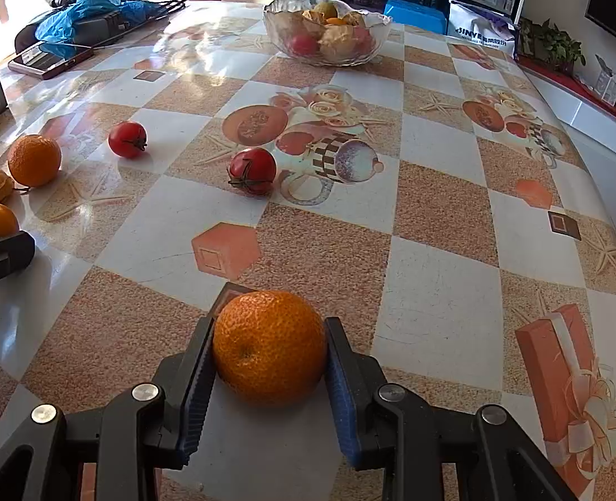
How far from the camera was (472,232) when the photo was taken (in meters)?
0.176

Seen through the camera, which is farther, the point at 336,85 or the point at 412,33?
the point at 412,33

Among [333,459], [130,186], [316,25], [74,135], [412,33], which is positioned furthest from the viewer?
[412,33]

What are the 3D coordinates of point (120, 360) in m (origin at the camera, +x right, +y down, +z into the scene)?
(-0.072, 0.044, 0.115)

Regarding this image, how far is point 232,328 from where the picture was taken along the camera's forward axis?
0.326 ft

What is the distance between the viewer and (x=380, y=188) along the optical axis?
19.0cm

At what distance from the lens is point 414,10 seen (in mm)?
1132

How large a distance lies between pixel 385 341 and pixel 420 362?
1.7cm

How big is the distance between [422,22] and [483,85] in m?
1.159

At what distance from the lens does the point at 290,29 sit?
0.255m

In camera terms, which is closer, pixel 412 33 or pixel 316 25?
pixel 316 25

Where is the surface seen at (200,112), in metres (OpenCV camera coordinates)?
(-0.075, -0.098, 0.223)

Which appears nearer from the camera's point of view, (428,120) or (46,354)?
(46,354)

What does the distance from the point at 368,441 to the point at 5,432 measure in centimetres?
13.8

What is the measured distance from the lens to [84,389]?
0.343 ft

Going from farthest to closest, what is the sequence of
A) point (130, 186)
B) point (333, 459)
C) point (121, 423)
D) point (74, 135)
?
point (74, 135), point (130, 186), point (333, 459), point (121, 423)

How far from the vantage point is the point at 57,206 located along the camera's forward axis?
15.8 centimetres

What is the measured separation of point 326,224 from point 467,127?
170mm

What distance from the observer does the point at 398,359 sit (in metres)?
0.130

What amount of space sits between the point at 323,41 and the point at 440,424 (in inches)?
11.36

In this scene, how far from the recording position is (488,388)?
12.3cm

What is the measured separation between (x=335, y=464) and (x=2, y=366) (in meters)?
0.143

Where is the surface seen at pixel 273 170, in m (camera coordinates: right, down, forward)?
(-0.017, -0.040, 0.168)
